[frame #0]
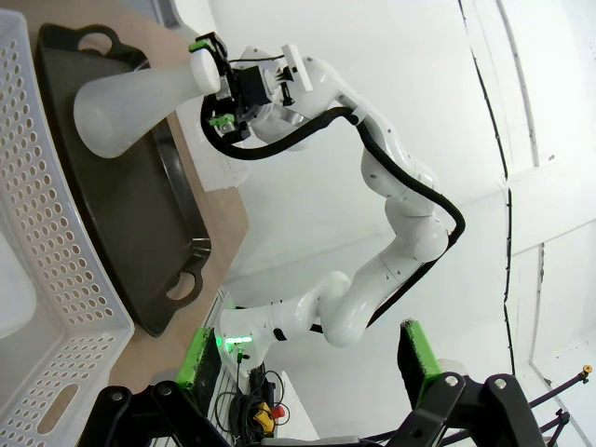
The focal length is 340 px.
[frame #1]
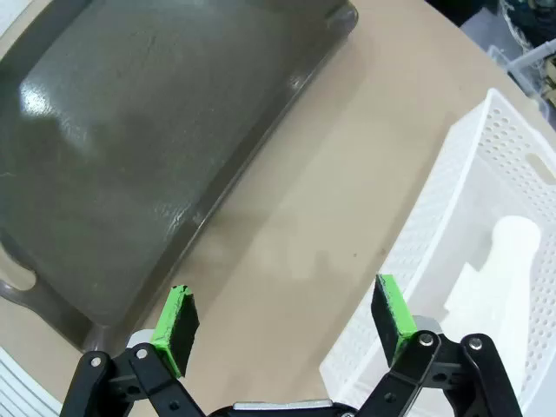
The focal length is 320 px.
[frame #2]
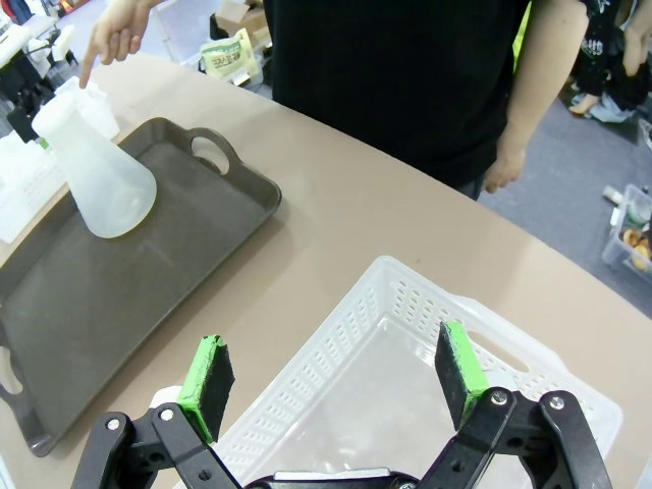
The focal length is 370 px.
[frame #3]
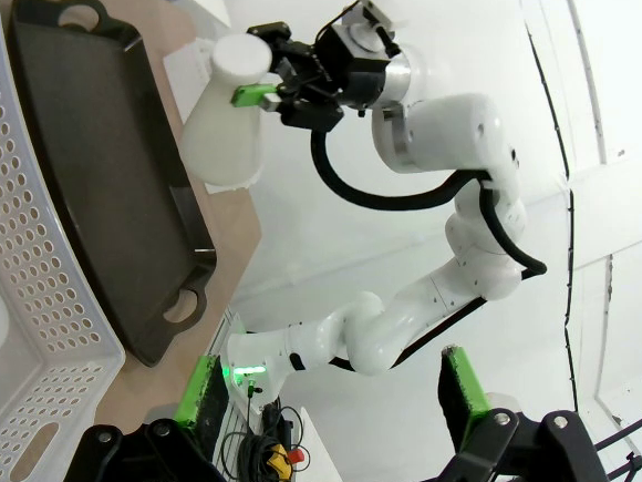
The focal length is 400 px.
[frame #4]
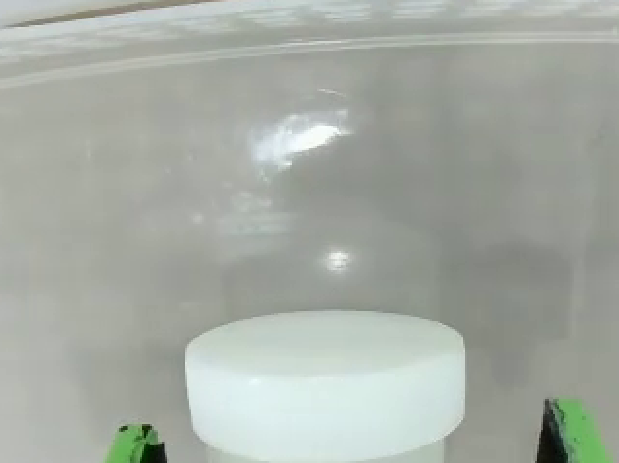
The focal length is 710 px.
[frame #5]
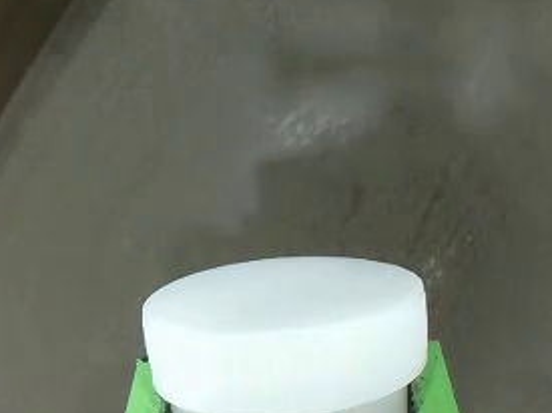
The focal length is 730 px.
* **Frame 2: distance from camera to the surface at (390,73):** 15.1 inches
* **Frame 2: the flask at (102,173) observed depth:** 13.6 inches
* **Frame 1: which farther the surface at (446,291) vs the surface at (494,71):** The surface at (494,71)
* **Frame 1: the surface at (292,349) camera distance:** 10.1 inches
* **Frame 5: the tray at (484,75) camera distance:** 9.0 inches
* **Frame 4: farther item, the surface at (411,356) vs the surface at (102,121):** The surface at (102,121)
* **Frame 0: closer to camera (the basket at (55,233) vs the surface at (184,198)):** The basket at (55,233)
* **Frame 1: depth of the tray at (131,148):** 9.9 inches
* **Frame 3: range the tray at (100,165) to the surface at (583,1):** 61.8 inches
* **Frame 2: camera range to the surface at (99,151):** 13.0 inches
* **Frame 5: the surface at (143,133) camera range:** 10.0 inches
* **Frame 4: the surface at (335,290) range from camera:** 6.4 inches
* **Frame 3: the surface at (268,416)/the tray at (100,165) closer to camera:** The tray at (100,165)
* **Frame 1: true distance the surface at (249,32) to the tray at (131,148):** 6.3 inches
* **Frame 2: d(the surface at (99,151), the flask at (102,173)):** 1.0 inches
